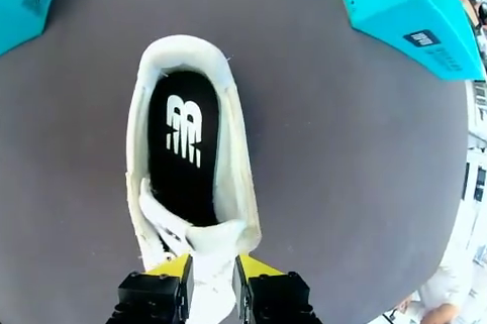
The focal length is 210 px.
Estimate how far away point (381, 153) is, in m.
0.244
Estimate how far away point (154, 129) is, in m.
0.167
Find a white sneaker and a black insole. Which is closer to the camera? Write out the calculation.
White sneaker: at (192, 200), depth ≈ 18.6 cm
Black insole: at (183, 110), depth ≈ 16.5 cm
Compare the depths: 16.5 < 18.6
Closer: black insole
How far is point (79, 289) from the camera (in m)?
0.237
